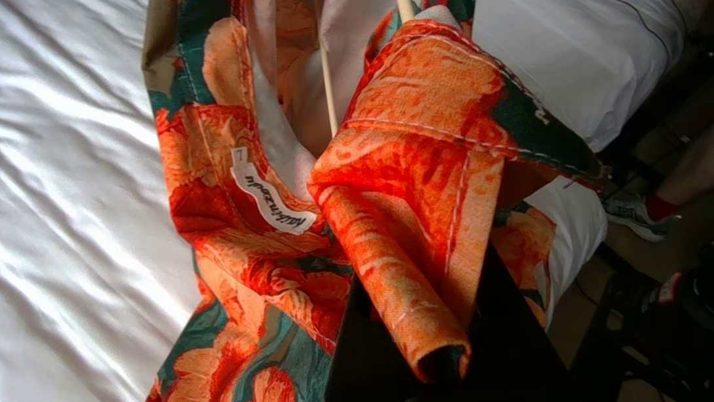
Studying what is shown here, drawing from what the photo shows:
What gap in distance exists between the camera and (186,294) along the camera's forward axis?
1.218 ft

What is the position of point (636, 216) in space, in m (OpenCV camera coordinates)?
(0.919, 0.050, 1.339)

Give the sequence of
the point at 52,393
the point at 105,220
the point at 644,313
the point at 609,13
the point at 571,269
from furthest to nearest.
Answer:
the point at 609,13 → the point at 571,269 → the point at 644,313 → the point at 105,220 → the point at 52,393

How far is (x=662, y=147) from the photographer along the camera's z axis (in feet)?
4.935

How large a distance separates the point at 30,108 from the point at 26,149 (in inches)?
2.07

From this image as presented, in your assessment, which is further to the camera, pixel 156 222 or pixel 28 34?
pixel 28 34

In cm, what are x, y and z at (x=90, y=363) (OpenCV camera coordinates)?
(-20.1, 12.3, 32.3)

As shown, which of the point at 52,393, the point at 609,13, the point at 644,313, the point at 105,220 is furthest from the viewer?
the point at 609,13

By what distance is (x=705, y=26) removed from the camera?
1.070 meters

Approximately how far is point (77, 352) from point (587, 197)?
61.8 centimetres

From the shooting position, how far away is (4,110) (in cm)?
43.1

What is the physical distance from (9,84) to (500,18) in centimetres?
99.6

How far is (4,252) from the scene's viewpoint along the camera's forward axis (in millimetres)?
355

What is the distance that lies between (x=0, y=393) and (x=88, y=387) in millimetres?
52

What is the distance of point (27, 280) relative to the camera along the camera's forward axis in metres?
0.347

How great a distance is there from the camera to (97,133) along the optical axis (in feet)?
1.445

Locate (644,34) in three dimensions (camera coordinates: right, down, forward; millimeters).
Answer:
(701, -406, 998)

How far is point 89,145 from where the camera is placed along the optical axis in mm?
431

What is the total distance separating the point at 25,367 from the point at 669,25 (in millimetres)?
1423

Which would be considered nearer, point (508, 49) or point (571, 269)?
point (571, 269)

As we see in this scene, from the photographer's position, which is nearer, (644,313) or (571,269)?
(644,313)

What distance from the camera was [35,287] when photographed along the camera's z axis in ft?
1.134

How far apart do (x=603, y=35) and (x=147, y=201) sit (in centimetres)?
103.5
